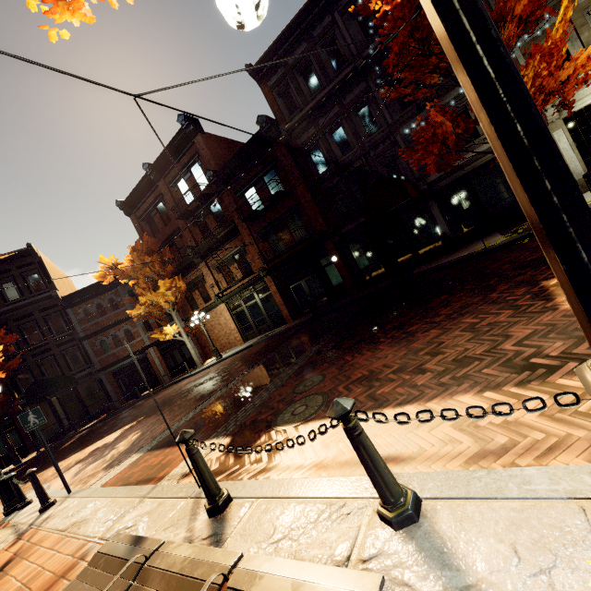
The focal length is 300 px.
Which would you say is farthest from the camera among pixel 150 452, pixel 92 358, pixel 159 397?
pixel 92 358

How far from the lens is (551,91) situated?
827 centimetres

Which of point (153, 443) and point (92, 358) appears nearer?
point (153, 443)

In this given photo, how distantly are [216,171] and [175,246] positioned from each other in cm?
766

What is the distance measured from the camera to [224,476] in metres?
3.99

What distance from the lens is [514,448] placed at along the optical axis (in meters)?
2.20

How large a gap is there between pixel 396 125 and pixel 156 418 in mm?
16668

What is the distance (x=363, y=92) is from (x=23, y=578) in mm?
18935

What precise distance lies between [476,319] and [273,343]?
11.3 m

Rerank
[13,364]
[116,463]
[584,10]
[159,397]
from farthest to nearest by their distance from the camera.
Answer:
[13,364] > [159,397] > [584,10] > [116,463]

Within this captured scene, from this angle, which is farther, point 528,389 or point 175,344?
point 175,344

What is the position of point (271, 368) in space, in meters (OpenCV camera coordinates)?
(-0.74, 2.30, 9.27)

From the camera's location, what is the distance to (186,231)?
2250 centimetres

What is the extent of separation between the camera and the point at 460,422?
276 centimetres

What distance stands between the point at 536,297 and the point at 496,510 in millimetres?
4123

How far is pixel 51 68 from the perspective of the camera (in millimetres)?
3143

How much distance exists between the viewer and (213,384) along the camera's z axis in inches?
468

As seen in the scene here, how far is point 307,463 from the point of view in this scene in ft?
11.0

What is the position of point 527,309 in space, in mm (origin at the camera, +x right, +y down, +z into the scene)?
(3438, 212, 4375)

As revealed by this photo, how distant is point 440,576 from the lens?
4.95 feet

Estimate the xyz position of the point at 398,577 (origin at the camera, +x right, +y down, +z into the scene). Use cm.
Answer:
(56, 153, 160)

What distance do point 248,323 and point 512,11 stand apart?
1952 centimetres

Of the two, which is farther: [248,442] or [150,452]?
[150,452]
